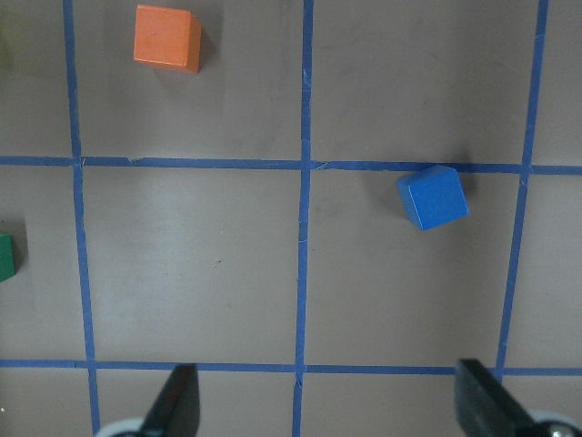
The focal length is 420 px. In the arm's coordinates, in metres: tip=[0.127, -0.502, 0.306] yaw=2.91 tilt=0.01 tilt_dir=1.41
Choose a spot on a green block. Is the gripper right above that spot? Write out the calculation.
Green block: pixel (6, 259)
Going straight down, the gripper lands at: (304, 235)
Offset right in the picture: about -0.327 m
Offset up in the picture: about -0.017 m
Picture right, in the arm's axes = (cos(yaw), sin(yaw)) = (cos(2.91), sin(2.91)) = (-0.973, 0.230)
Picture up, in the arm's axes = (-sin(yaw), cos(yaw)) = (-0.230, -0.973)
Move = offset right * picture right + offset up * picture up = -0.327 * (-0.973, 0.230) + (-0.017) * (-0.230, -0.973) = (0.322, -0.059) m
Goal = tip + move = (0.127, -0.502) + (0.322, -0.059) = (0.449, -0.561) m
Distance to move = sqrt(0.322^2 + (-0.059)^2) = 0.327 m
Lined up (within 0.02 m)? 0.327 >= 0.02, so no
